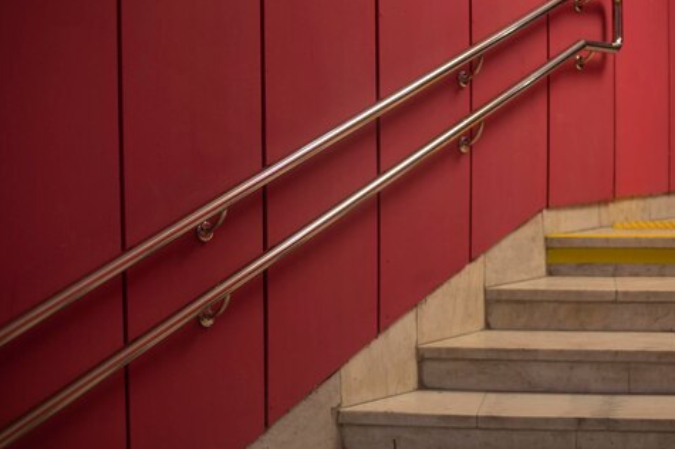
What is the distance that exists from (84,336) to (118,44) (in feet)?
2.23

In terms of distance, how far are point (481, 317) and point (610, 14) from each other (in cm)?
144

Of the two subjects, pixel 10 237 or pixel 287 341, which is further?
pixel 287 341

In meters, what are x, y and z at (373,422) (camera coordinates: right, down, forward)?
(0.10, 0.57, 2.92)

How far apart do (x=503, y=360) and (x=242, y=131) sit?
3.65 ft

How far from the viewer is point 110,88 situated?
7.67 feet

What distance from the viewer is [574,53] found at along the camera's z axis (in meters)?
3.65

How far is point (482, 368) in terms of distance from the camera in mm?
3131

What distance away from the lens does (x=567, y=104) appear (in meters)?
3.86

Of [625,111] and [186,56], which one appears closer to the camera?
[186,56]

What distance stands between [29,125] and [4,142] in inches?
2.7

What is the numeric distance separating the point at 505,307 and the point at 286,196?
102 cm

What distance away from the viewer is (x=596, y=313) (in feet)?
11.0

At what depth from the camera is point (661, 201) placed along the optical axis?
451 cm

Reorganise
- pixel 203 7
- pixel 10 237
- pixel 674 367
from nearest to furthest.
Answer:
1. pixel 10 237
2. pixel 203 7
3. pixel 674 367

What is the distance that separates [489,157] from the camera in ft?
11.5

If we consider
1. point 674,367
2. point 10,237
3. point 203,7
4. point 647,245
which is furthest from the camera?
point 647,245

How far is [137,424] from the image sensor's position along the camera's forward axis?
96.9 inches

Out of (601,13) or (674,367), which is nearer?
(674,367)

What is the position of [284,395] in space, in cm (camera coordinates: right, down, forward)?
(-15, 48, 283)

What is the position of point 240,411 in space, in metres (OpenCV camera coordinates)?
(-0.26, 0.50, 2.72)

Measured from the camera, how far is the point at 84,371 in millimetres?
2300

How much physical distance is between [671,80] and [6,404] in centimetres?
344
